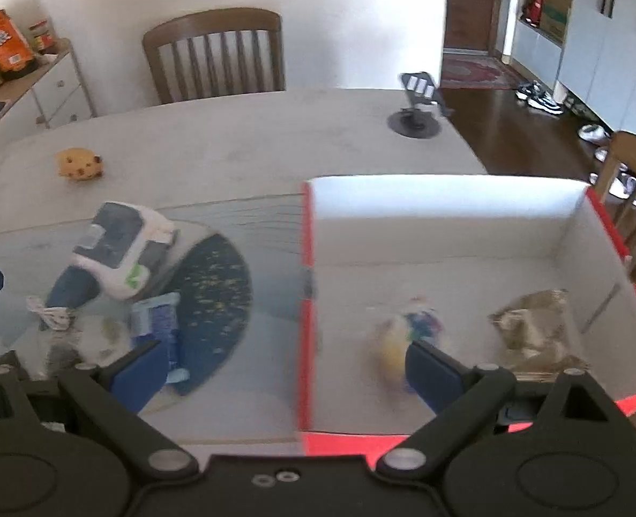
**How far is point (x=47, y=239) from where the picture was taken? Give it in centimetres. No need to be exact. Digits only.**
45

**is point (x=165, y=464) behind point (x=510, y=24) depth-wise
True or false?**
False

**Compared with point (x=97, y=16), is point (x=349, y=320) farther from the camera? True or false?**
False

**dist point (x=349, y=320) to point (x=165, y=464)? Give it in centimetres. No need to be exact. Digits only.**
32

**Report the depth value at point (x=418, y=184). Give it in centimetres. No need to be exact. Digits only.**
33

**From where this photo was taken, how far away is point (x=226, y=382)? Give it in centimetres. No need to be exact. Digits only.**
33

